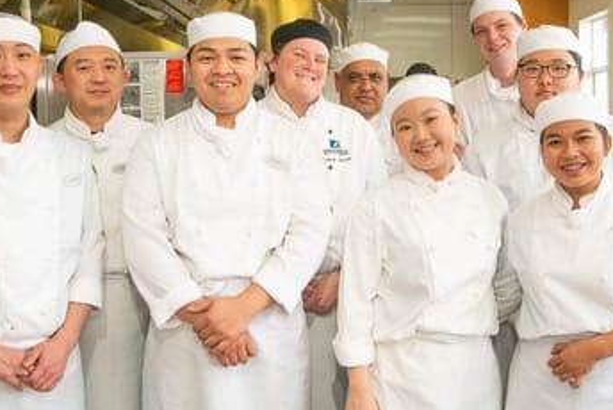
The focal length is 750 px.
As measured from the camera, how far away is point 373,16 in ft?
31.7

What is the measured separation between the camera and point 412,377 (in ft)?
5.67

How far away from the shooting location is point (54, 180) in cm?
182

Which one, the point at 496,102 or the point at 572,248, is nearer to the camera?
the point at 572,248

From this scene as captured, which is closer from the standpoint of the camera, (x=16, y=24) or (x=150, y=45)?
(x=16, y=24)

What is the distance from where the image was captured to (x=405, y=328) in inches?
68.5

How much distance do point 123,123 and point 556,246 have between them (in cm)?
130

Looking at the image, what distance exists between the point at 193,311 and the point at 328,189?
50cm

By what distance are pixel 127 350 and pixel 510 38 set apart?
153cm

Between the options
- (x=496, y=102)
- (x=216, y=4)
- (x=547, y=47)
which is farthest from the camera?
(x=216, y=4)

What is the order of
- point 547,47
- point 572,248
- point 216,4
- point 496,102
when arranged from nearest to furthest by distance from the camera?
point 572,248, point 547,47, point 496,102, point 216,4

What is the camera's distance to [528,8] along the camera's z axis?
855cm

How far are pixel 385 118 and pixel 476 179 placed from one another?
0.41m

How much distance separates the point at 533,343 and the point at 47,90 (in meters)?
2.22

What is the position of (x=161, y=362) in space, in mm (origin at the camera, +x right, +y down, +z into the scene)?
(-361, 389, 1889)

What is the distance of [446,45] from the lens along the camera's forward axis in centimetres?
958

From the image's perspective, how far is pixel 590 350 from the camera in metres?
1.61

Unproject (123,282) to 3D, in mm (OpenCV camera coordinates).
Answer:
(-502, 211, 2073)

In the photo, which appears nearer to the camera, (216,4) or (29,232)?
(29,232)

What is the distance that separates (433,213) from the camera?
5.80 feet

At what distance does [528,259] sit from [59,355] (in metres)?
1.11

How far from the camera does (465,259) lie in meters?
1.75

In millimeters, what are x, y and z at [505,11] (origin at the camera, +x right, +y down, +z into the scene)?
(653, -635, 2415)
